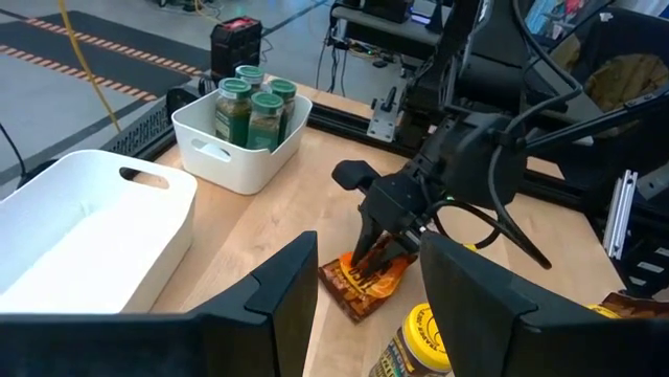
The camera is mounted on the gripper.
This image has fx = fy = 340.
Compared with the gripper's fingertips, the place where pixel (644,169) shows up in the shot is higher.
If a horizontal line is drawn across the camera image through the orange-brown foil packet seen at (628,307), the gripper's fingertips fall above it.
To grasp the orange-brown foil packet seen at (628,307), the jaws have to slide right.
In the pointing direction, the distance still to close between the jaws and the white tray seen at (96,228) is 24.1 centimetres.
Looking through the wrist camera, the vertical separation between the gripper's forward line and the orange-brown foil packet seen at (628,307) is 15.0 centimetres down.
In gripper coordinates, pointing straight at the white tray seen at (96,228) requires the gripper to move down.
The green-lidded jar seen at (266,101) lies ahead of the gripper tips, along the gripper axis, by 38.3 centimetres.
